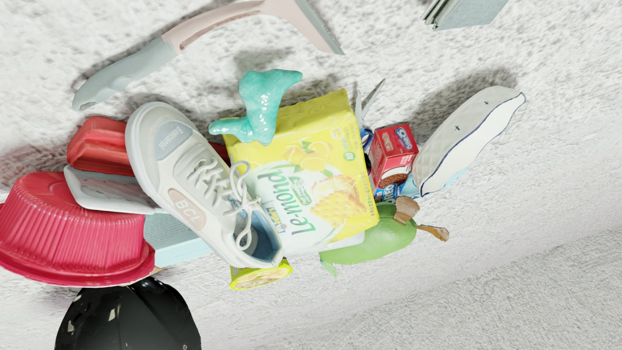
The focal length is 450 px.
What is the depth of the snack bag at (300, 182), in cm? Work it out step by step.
Edges: (285, 106), (331, 249)
Real span ≈ 20.0 cm
Span in pixels = √((331 - 285)² + (249 - 106)²) = 150 px
Distance from the camera = focal length × real span / span in pixels = 450 × 20.0 / 150 = 60.0 cm
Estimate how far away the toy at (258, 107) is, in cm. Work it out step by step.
Edges: (277, 69), (241, 142)
Real span ≈ 8.5 cm
Span in pixels = √((277 - 241)² + (142 - 69)²) = 81 px
Distance from the camera = focal length × real span / span in pixels = 450 × 8.5 / 81 = 47.2 cm
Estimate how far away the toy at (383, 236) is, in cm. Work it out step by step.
Edges: (324, 267), (445, 228)
Real span ≈ 23.0 cm
Span in pixels = √((445 - 324)² + (267 - 228)²) = 127 px
Distance from the camera = focal length × real span / span in pixels = 450 × 23.0 / 127 = 81.5 cm
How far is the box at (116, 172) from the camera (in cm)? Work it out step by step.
Edges: (90, 117), (134, 214)
Real span ≈ 12.8 cm
Span in pixels = √((134 - 90)² + (214 - 117)²) = 107 px
Distance from the camera = focal length × real span / span in pixels = 450 × 12.8 / 107 = 53.8 cm
